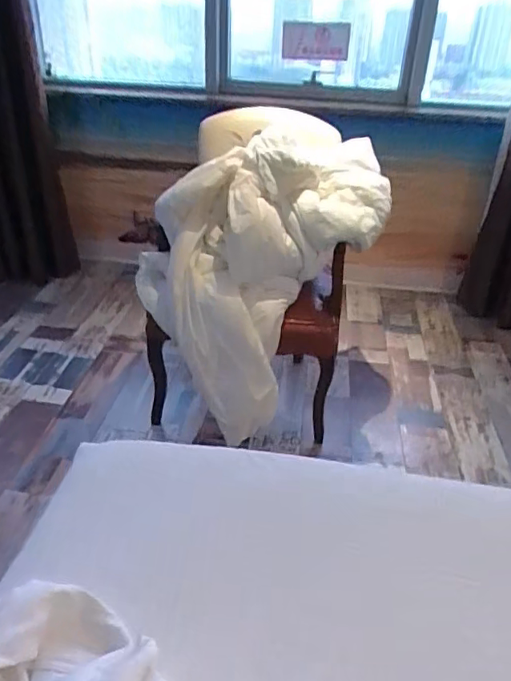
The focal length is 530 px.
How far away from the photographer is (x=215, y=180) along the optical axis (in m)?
1.455

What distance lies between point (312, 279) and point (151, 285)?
1.564 ft

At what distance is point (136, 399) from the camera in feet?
6.585

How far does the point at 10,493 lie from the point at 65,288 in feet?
4.283

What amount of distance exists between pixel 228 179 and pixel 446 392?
1.126 m

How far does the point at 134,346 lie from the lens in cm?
219.7

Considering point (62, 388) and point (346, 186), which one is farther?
point (62, 388)

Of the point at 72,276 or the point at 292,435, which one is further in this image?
the point at 72,276

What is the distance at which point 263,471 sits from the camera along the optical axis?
96.4cm

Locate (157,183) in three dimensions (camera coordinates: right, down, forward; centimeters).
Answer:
(-41.6, -66.3, 225.5)

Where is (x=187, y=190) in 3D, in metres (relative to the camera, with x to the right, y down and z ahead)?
(-0.186, -0.408, 1.447)

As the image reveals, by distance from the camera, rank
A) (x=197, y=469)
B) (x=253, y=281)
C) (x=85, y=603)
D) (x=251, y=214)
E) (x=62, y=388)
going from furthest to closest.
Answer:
1. (x=62, y=388)
2. (x=253, y=281)
3. (x=251, y=214)
4. (x=197, y=469)
5. (x=85, y=603)

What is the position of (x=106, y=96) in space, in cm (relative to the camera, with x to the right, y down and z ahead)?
(-58.2, -95.1, 207.5)

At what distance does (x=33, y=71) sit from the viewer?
2.447 meters

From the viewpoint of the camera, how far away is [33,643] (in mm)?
600

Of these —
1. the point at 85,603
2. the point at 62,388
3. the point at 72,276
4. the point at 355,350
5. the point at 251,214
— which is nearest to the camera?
the point at 85,603

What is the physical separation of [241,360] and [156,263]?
0.392 m

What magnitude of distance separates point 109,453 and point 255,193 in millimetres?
801

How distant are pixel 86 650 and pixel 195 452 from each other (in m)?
0.411

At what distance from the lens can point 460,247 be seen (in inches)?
96.63

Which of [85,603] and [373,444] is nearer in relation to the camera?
[85,603]

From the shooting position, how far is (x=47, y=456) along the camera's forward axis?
168.7 centimetres

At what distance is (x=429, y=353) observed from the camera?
2.212 meters
